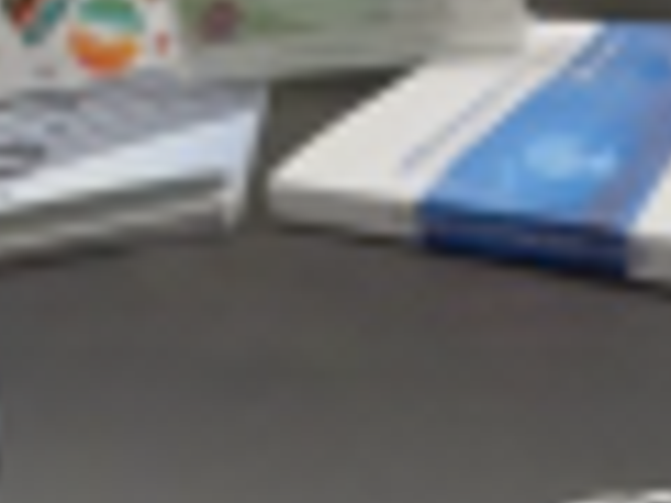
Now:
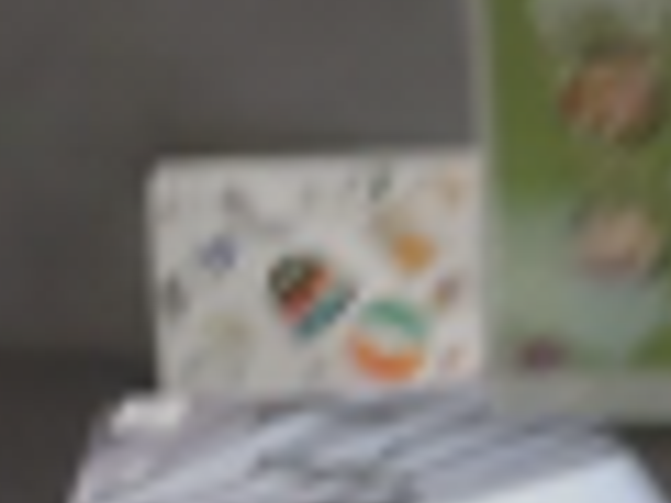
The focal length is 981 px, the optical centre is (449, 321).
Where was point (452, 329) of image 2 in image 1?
[160, 14]
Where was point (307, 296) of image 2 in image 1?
[32, 3]
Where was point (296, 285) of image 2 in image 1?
out of view
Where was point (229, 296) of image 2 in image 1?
out of view
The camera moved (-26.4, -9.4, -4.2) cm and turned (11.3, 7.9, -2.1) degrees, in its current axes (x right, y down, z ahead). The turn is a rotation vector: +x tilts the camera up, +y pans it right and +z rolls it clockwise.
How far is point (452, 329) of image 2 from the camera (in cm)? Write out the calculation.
Same point in image 1: (160, 14)
Lens distortion: too large to triangulate
Depth: about 63.4 cm
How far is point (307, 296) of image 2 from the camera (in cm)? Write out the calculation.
Same point in image 1: (32, 3)
Lens distortion: too large to triangulate
Depth: about 62.4 cm
